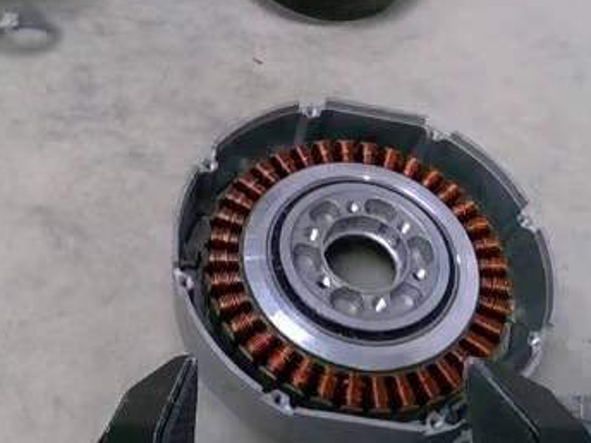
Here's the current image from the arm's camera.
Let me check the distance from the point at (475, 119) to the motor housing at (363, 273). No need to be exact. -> 9cm
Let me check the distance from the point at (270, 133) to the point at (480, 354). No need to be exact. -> 7cm
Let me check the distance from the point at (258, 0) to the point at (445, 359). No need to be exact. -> 15cm
